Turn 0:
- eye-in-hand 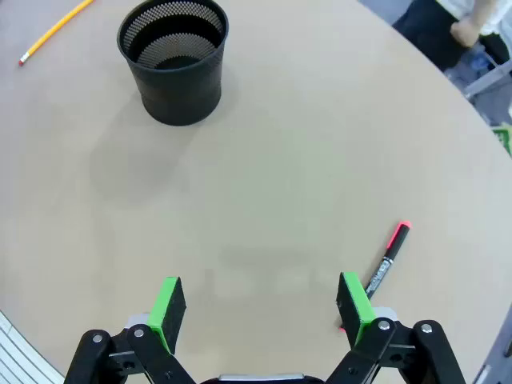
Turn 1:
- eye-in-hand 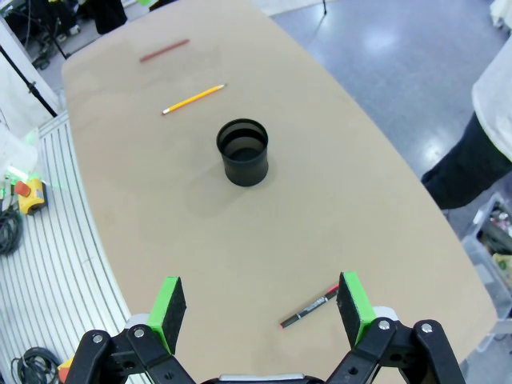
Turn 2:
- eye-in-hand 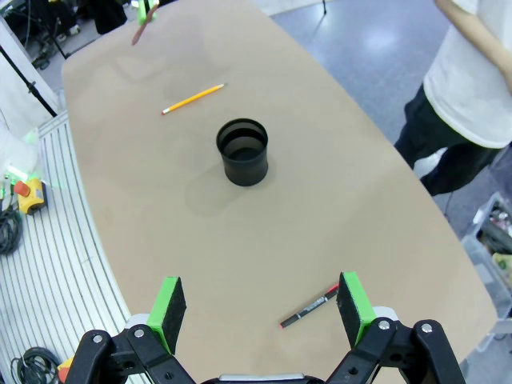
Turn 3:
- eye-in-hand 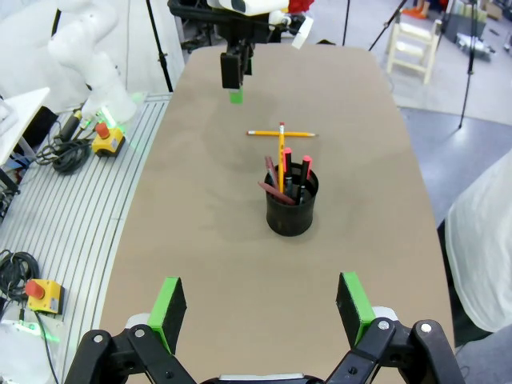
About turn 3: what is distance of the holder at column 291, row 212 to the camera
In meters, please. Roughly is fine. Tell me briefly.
0.43 m, roughly.

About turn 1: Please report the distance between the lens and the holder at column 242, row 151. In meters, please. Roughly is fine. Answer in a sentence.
That's 0.53 m.

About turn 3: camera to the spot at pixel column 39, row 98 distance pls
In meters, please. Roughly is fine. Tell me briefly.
About 0.93 m from the camera.

